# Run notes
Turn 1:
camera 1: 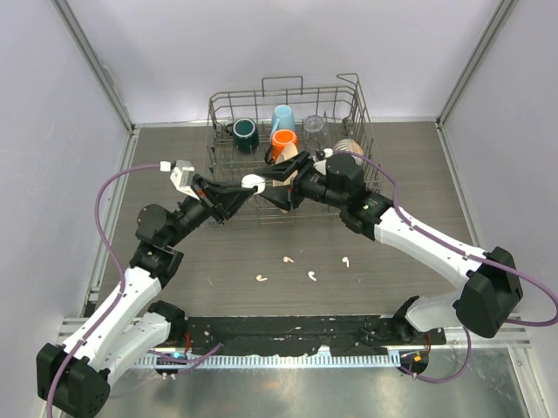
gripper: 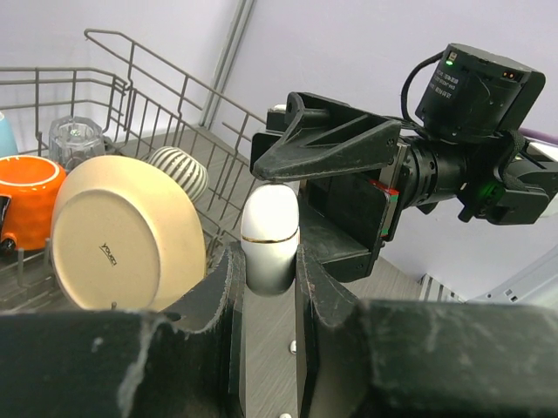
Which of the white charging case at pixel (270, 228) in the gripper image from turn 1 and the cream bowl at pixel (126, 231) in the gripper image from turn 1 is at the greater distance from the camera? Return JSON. {"value": "cream bowl"}
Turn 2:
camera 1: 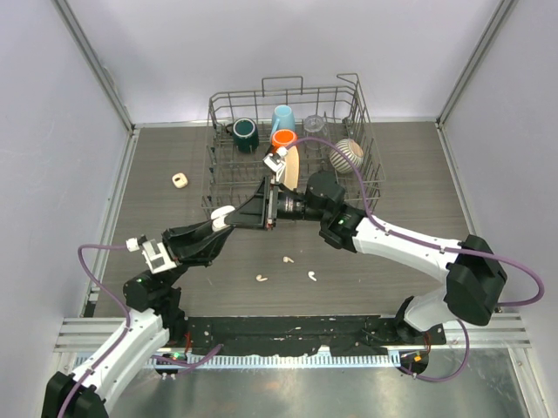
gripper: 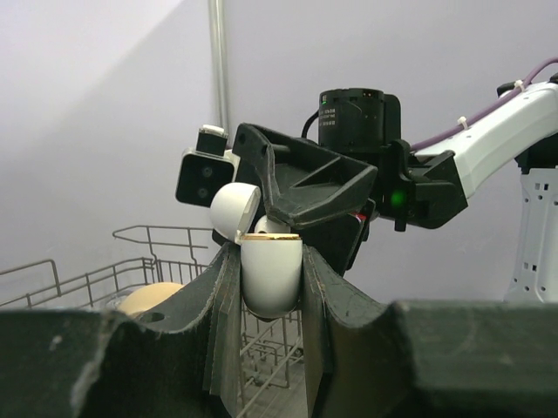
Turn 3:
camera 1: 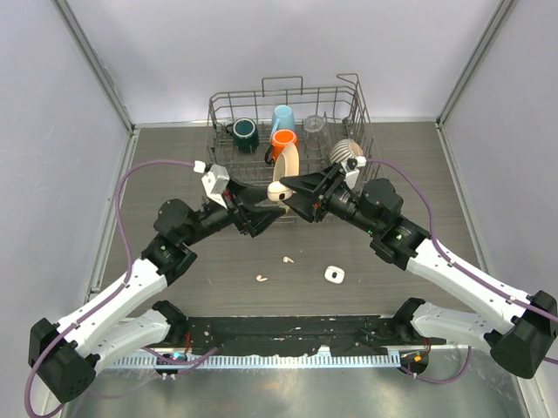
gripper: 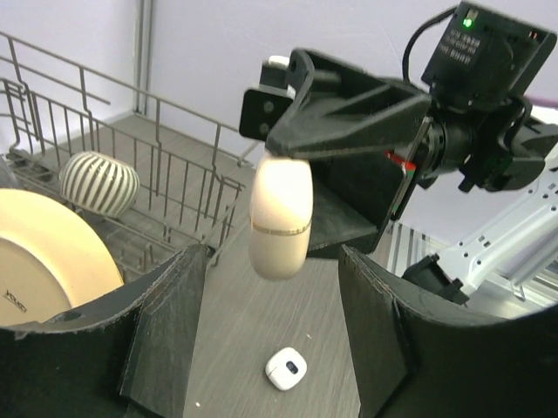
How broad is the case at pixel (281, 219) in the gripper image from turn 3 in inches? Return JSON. {"value_in": 0.9}
